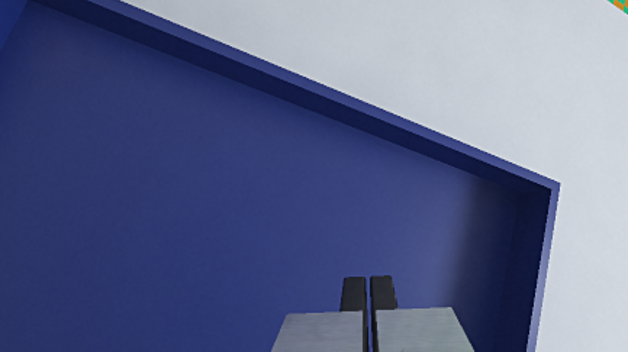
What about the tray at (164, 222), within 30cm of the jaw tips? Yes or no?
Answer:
yes
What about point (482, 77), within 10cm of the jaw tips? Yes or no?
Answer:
no
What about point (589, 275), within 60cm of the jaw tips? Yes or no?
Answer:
yes
